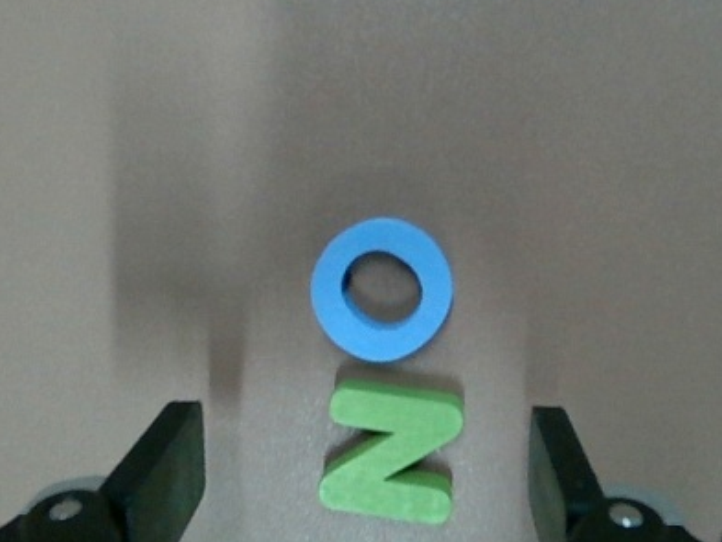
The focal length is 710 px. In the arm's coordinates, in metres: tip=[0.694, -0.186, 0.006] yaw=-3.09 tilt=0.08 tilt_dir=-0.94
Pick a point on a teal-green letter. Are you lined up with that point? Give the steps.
Teal-green letter: at (370, 480)
Spot straight below the gripper: (365, 451)
Offset right in the picture ≈ 0.002 m
Offset up in the picture ≈ -0.006 m
Picture right, in the arm's axes = (cos(yaw), sin(yaw)) = (cos(-3.09), sin(-3.09)) = (-0.999, -0.052)
Picture up, in the arm's axes = (-sin(yaw), cos(yaw)) = (0.052, -0.999)
Move = offset right * picture right + offset up * picture up = 0.002 * (-0.999, -0.052) + (-0.006) * (0.052, -0.999) = (-0.002, 0.006) m
Target = tip + move = (0.694, -0.186) + (-0.002, 0.006) = (0.692, -0.180) m
Length of the move = sqrt((-0.002)^2 + 0.006^2) = 0.006 m
Lined up (within 0.02 m)? 0.006 < 0.02, so yes
